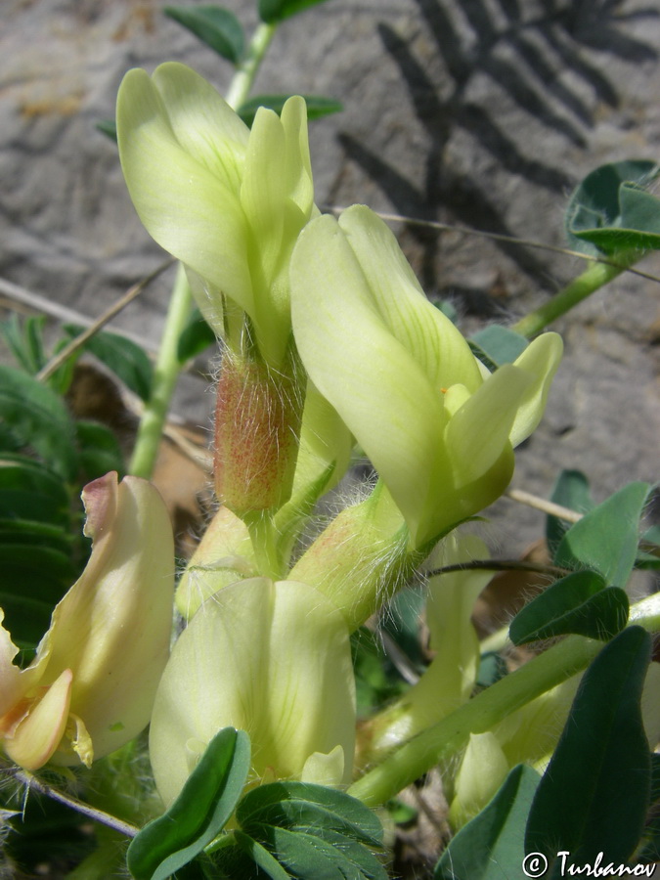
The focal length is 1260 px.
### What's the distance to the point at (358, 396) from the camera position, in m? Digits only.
0.078

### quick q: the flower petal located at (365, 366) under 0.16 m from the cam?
Yes

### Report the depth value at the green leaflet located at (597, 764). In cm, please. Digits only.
8.1

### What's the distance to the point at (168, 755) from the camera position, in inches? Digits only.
3.3

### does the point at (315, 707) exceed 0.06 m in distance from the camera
Yes

